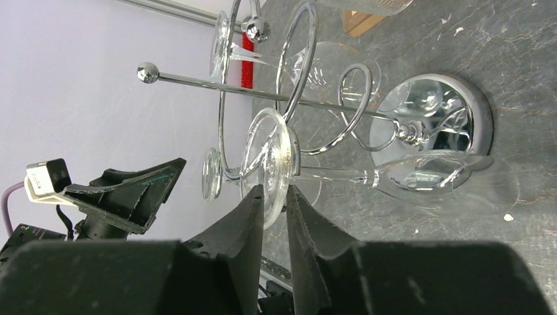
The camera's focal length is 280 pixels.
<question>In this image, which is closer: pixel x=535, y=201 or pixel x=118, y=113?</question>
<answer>I'd say pixel x=535, y=201.</answer>
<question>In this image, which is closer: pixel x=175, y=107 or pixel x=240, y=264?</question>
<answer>I'd say pixel x=240, y=264.</answer>
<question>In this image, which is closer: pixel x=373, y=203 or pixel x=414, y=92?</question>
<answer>I'd say pixel x=414, y=92.</answer>
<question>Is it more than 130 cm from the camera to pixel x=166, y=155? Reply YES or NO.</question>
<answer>NO</answer>
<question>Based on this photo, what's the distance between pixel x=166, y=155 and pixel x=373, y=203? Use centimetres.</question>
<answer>60 cm or so.</answer>
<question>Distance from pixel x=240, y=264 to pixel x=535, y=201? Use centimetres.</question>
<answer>Approximately 29 cm.</answer>
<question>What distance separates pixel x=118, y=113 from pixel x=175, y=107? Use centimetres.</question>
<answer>~15 cm</answer>
